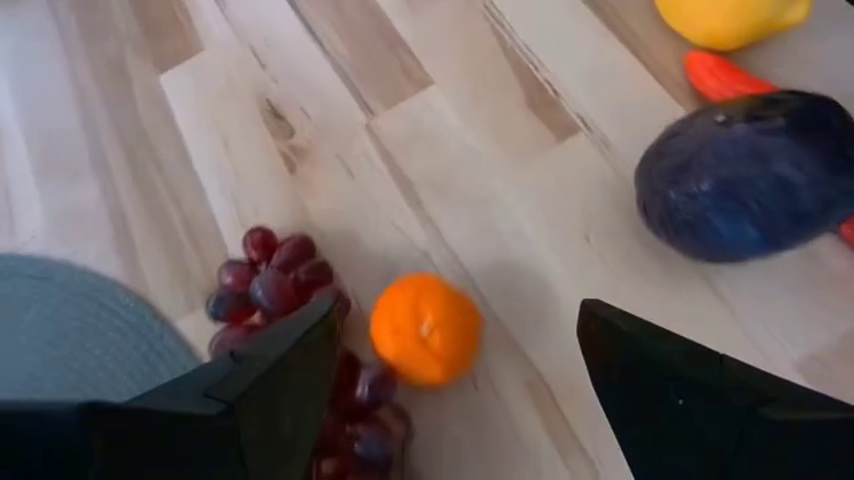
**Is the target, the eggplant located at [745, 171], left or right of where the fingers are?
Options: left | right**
right

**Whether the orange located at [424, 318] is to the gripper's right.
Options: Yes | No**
No

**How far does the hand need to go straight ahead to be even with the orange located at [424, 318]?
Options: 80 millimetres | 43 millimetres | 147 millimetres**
43 millimetres

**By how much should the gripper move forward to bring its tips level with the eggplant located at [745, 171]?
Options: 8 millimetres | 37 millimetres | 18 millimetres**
37 millimetres

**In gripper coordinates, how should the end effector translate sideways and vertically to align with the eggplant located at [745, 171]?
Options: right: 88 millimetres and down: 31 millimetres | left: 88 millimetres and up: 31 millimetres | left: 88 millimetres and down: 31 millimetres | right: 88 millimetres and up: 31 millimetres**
right: 88 millimetres and up: 31 millimetres

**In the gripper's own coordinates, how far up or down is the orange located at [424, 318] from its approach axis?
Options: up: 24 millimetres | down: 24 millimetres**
down: 24 millimetres

